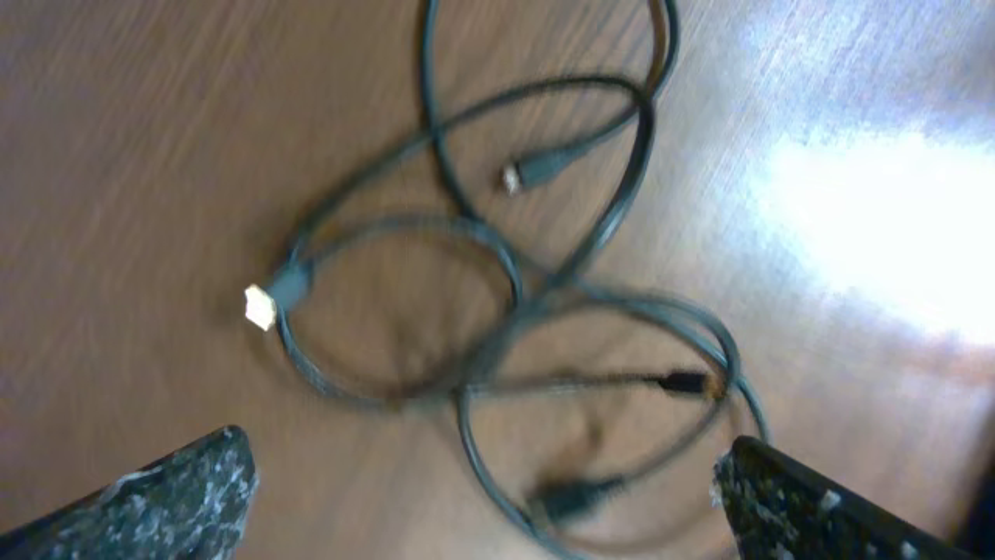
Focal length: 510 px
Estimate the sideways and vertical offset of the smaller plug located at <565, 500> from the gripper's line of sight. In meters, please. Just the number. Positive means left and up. (-0.035, -0.142)
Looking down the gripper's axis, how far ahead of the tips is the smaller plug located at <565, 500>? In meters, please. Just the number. 0.112
